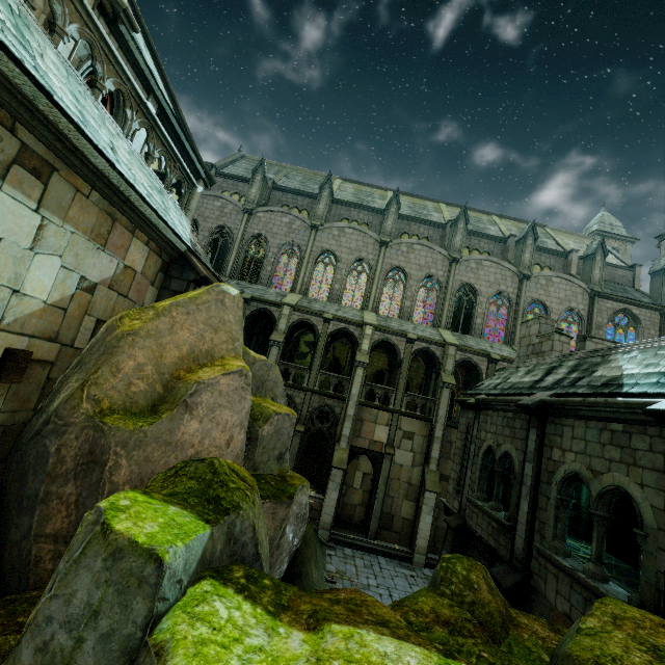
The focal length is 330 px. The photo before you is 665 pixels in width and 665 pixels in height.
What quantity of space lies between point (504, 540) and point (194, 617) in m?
9.72

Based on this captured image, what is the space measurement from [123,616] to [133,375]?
128 inches

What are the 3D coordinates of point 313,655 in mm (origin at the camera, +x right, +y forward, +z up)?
(-123, 2123, -2060)

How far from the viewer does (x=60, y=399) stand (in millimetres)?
4398

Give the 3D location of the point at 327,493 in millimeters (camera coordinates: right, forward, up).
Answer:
(-291, 20688, -9988)

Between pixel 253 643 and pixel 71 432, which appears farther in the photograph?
pixel 71 432

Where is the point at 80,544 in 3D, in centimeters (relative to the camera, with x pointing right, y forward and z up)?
(-186, 246, -157)

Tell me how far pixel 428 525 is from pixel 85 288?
861 inches

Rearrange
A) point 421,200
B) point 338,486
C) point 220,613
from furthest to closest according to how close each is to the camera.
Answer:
point 421,200 → point 338,486 → point 220,613

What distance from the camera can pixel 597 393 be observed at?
7770 millimetres

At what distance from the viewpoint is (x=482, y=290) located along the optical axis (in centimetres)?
2780

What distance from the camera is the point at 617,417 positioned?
654 cm

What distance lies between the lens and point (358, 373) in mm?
22609

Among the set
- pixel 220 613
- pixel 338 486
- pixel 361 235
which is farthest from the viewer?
pixel 361 235

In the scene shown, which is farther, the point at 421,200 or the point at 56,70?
the point at 421,200

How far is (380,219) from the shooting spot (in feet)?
106

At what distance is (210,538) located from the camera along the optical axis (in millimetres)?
2934

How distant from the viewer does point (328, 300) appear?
2731 centimetres

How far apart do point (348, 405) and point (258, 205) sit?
18.9 m

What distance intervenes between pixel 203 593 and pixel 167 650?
45 centimetres

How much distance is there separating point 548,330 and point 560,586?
27.9 feet

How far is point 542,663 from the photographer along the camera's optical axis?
4.16 m

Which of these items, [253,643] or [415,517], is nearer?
[253,643]
